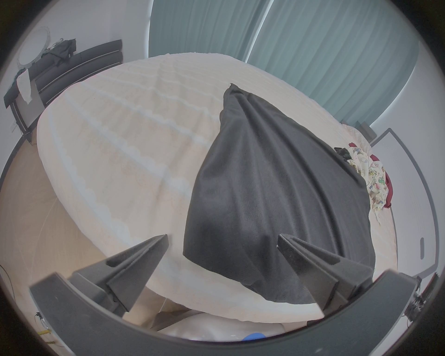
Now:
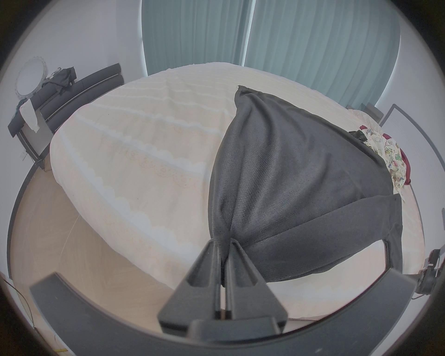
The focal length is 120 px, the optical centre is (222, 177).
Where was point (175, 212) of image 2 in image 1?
[132, 210]
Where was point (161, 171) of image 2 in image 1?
[126, 168]
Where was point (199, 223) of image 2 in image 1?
[150, 222]
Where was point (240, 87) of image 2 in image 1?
[232, 85]
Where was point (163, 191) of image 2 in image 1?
[125, 188]
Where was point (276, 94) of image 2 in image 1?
[268, 97]
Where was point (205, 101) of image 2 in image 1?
[189, 96]
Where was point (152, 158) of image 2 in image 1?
[121, 153]
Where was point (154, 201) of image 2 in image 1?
[116, 197]
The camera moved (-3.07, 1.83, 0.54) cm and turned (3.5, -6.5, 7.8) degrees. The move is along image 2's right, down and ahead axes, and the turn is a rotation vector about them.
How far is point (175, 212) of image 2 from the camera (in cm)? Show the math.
Same point in image 1: (132, 210)
Lens distortion: too large to triangulate
Estimated depth: about 10.4 cm
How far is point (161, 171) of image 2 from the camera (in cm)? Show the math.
Same point in image 1: (126, 168)
Lens distortion: too large to triangulate
Estimated depth: about 12.7 cm
